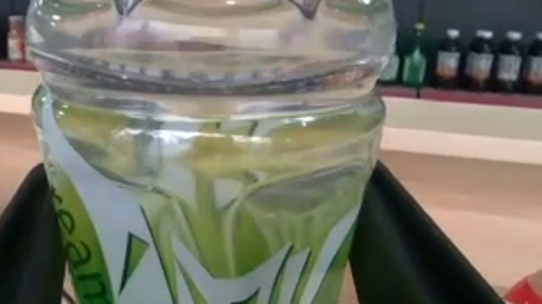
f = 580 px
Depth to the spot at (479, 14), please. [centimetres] 204.4 centimetres
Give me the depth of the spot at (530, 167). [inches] 22.1 inches
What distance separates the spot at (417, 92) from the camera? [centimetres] 194.4 centimetres
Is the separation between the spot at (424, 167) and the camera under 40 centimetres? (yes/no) no
